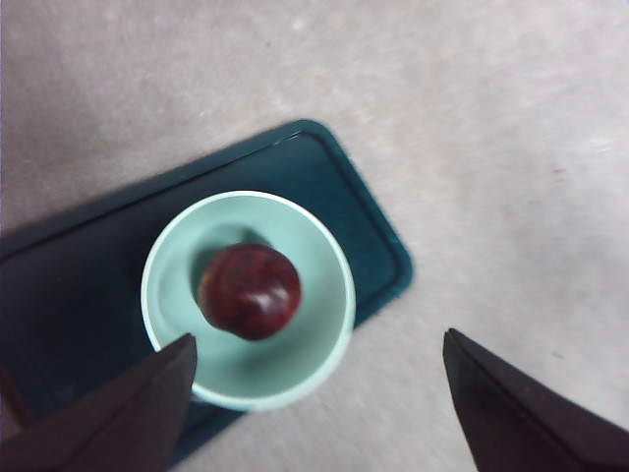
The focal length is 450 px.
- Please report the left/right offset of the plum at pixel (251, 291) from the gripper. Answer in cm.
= left by 4.2
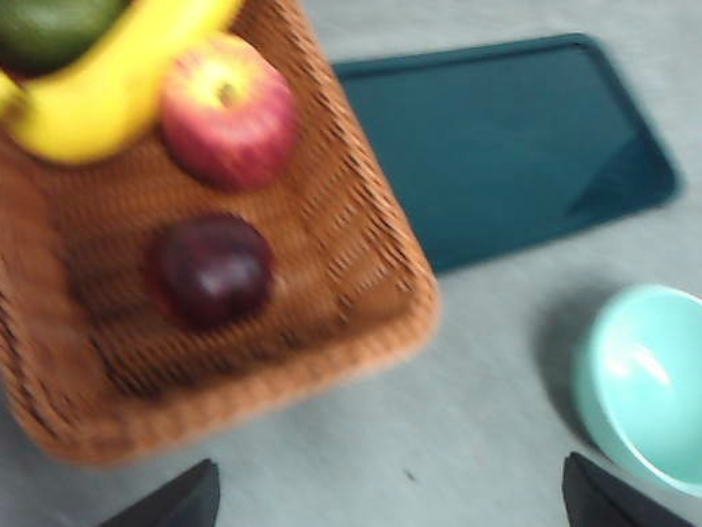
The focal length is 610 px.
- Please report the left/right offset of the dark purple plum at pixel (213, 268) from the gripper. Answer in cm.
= left by 8.3
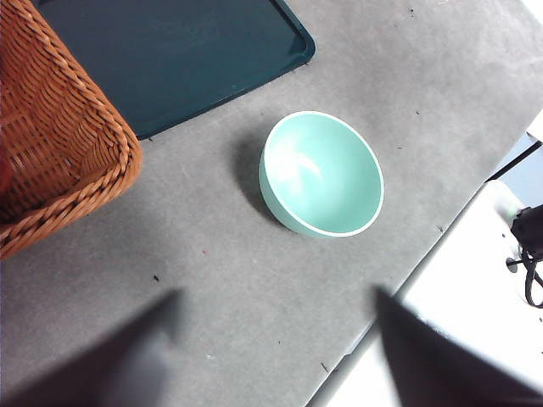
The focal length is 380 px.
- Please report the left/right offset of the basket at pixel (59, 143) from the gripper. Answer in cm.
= left by 16.5
